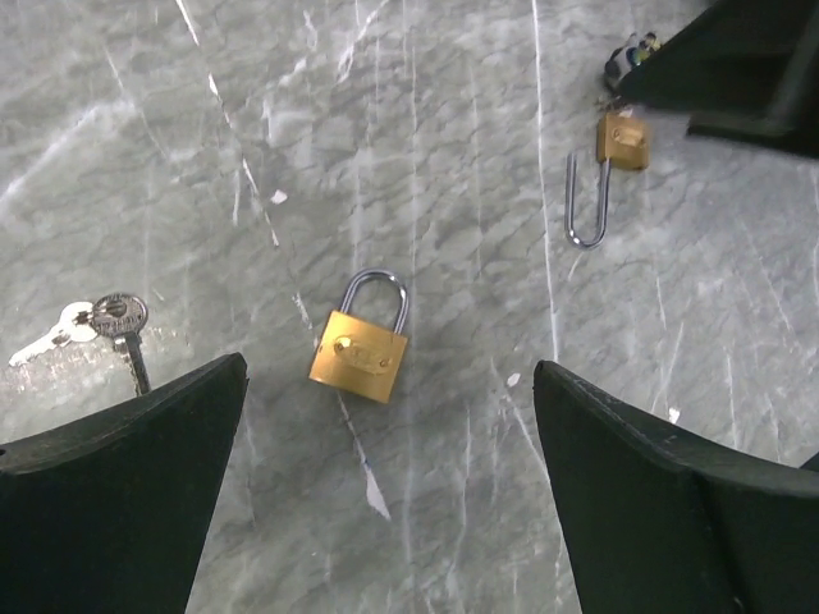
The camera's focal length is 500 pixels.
line length the key at pixel column 118, row 314 to the brass padlock at pixel column 360, row 354 (inches) = 3.8
the brass padlock at pixel column 360, row 354 grasp width (inches) = 1.4
